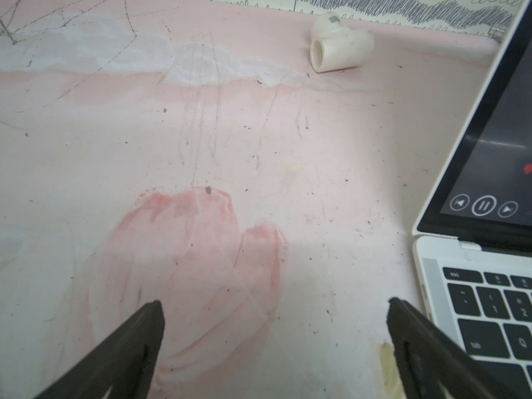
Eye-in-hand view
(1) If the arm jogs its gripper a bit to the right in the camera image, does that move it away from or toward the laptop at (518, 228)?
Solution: toward
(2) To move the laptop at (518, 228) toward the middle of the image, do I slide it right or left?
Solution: left
